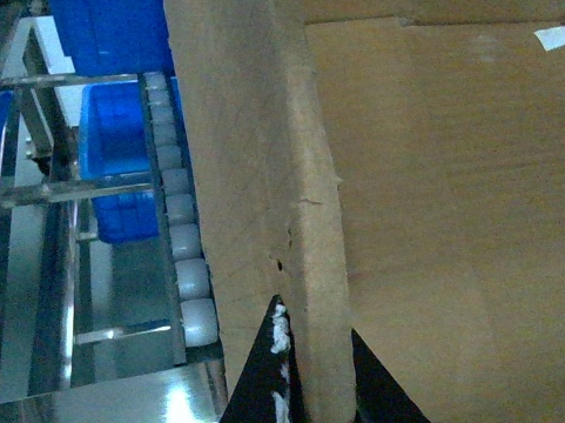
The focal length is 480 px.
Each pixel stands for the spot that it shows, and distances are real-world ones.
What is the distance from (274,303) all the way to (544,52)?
0.356m

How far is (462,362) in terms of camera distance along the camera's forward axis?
0.265m

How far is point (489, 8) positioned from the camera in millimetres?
332

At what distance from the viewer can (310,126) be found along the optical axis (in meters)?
0.076

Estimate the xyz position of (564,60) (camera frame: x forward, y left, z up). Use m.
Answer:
(0.355, -0.208, 0.112)

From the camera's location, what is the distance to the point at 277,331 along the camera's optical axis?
0.254 feet

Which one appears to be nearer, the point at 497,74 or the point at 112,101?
the point at 497,74

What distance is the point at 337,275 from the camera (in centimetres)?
7.5

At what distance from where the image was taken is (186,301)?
1.117 feet

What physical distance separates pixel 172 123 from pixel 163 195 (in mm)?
95

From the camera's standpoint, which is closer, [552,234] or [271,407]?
[271,407]

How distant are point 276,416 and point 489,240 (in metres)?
0.261

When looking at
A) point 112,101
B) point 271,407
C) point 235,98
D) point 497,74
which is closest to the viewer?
point 271,407

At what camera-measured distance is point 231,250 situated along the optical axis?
14.7 centimetres

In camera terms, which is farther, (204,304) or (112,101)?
(112,101)

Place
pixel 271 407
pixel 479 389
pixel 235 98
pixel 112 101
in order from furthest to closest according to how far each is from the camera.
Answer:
pixel 112 101, pixel 479 389, pixel 235 98, pixel 271 407

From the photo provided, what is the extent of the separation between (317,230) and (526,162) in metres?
0.293

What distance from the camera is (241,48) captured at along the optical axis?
0.333 feet

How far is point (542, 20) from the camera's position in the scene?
35.8 cm

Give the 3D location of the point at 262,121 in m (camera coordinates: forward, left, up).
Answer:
(0.092, 0.004, 0.018)

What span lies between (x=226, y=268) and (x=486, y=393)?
0.599ft

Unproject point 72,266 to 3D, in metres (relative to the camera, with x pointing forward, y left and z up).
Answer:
(0.854, 0.392, -0.102)
